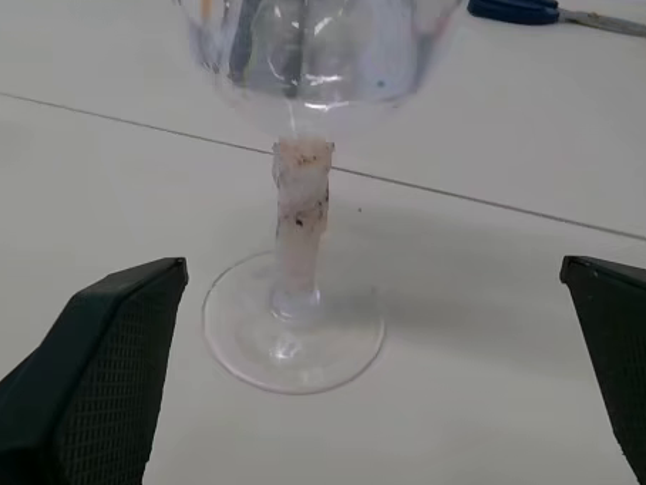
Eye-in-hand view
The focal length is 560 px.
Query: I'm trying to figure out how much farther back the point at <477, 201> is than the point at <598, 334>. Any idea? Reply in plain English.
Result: The depth of the point at <477, 201> exceeds that of the point at <598, 334> by 17.8 cm.
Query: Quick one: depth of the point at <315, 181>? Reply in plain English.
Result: The point at <315, 181> lies at roughly 15.6 cm from the camera.
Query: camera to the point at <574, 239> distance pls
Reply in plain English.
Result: Along the camera's viewing axis, the point at <574, 239> is 25.4 cm out.
